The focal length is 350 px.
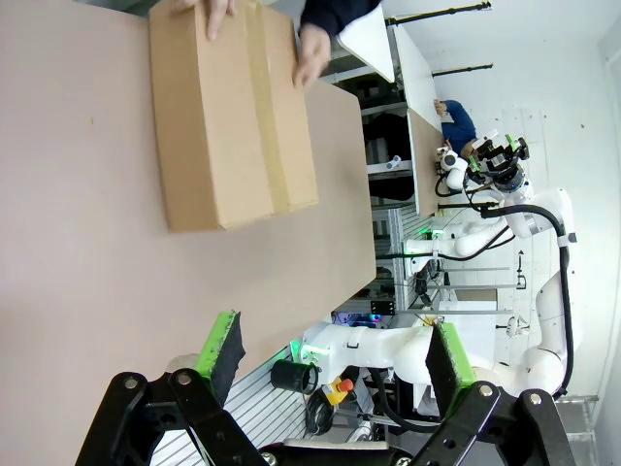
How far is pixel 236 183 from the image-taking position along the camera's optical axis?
45.8cm

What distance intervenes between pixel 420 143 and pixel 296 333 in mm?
1560

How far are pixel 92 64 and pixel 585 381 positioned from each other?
4750 mm

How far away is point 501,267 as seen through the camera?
10.657 ft

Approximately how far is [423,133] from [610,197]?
2.384 meters

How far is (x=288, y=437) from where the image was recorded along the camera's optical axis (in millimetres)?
914

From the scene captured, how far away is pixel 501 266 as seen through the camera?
3246 mm

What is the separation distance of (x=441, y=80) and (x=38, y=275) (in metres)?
3.811

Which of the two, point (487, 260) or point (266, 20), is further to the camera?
point (487, 260)

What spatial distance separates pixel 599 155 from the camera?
258.1 centimetres

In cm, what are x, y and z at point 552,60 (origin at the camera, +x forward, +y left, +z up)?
(258.5, -239.6, 176.4)

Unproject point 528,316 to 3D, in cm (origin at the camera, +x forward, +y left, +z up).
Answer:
(317.6, -229.8, -83.0)

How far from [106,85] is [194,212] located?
8.34 inches

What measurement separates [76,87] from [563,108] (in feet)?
12.457

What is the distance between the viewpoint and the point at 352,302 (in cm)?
213.0

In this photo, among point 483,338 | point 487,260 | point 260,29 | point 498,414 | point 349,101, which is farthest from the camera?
point 487,260

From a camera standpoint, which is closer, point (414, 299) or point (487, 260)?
point (414, 299)

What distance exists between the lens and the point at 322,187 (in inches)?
33.58

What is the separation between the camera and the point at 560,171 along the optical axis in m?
2.843

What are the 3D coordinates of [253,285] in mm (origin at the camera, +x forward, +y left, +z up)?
(627, 104, -85)

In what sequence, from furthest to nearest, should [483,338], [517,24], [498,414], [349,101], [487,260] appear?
[487,260] → [517,24] → [483,338] → [349,101] → [498,414]

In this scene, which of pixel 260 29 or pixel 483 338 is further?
pixel 483 338

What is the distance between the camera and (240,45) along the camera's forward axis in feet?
1.516
